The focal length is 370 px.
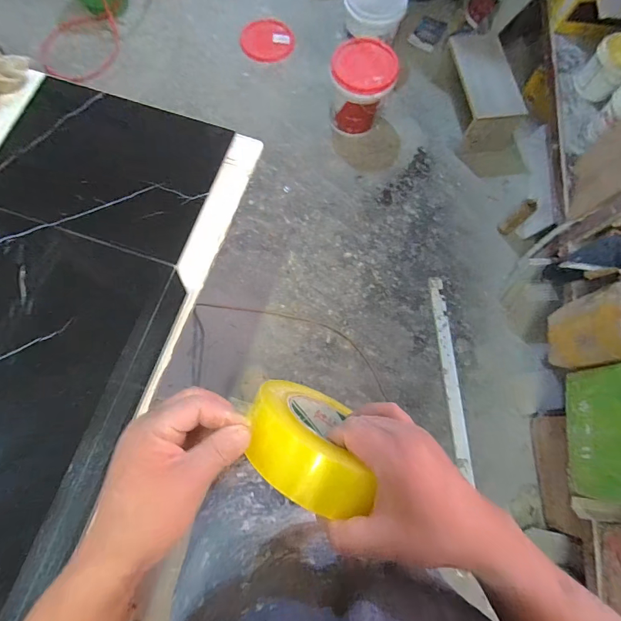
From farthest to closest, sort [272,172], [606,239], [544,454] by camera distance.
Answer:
[272,172] > [544,454] > [606,239]

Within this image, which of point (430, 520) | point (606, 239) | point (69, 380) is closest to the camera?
point (430, 520)

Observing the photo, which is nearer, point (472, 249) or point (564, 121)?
point (564, 121)

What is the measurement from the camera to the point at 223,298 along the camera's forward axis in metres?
1.435

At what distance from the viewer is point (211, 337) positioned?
55.61 inches

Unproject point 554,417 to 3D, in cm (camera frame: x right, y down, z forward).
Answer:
(85.8, 38.0, 135.3)

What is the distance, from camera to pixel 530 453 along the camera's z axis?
4.541 feet

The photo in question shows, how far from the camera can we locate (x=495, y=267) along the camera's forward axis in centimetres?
164.6

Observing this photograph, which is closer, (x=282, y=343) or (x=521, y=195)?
(x=282, y=343)

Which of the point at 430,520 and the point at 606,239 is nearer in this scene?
the point at 430,520

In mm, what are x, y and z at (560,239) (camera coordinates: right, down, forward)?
(862, -243, 1346)

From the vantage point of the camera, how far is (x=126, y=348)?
0.513 m

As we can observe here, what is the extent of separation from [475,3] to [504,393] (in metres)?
1.913

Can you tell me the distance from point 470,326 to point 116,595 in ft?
5.146

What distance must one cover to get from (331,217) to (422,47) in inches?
41.99

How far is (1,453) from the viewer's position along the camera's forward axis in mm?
464

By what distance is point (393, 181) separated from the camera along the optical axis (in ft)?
5.527

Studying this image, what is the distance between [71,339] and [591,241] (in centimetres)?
145.6

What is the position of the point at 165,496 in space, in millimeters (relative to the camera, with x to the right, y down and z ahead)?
(-94, 120, 232)

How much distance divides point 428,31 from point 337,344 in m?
1.701

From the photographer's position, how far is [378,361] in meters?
1.461

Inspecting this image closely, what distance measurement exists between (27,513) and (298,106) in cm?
183.1

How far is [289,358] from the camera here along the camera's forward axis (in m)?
1.427
